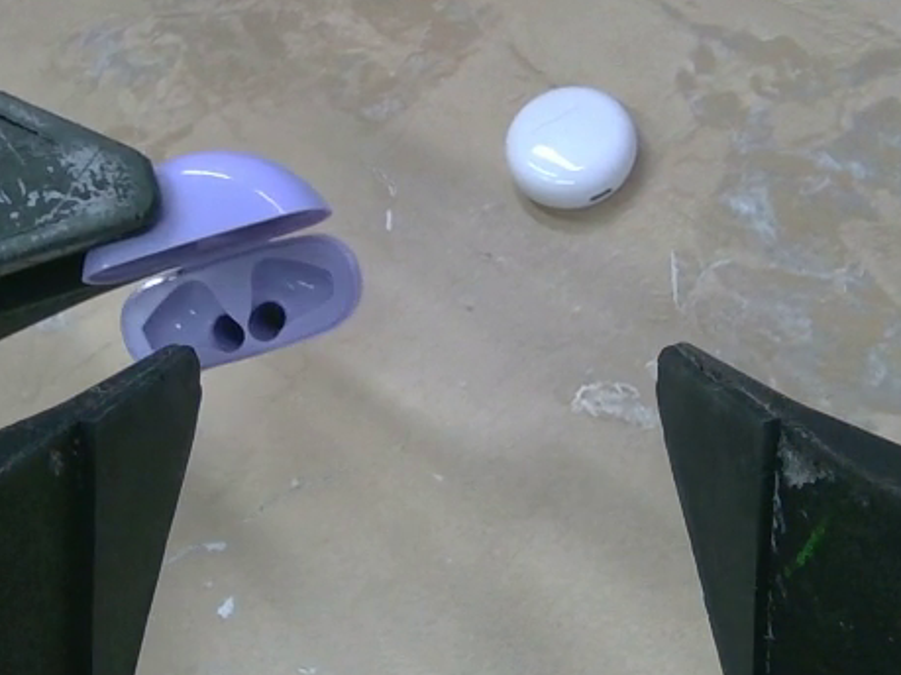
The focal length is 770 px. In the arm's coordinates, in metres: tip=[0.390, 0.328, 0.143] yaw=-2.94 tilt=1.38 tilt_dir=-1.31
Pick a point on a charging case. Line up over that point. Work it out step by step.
Charging case: at (230, 289)
Going straight down, the gripper lands at: (530, 493)
Error right in the picture ≈ -0.033 m
Error up in the picture ≈ 0.011 m
Picture right, in the arm's axes = (cos(yaw), sin(yaw)) = (cos(-2.94), sin(-2.94)) = (-0.980, -0.200)
Picture up, in the arm's axes = (-sin(yaw), cos(yaw)) = (0.200, -0.980)
Move = error right × picture right + error up × picture up = -0.033 × (-0.980, -0.200) + 0.011 × (0.200, -0.980) = (0.035, -0.004) m
Target = tip + move = (0.390, 0.328) + (0.035, -0.004) = (0.425, 0.324) m
Length of the move = √(0.035² + (-0.004)²) = 0.035 m
Lined up already (within 0.02 m)? 0.035 ≥ 0.02, so no
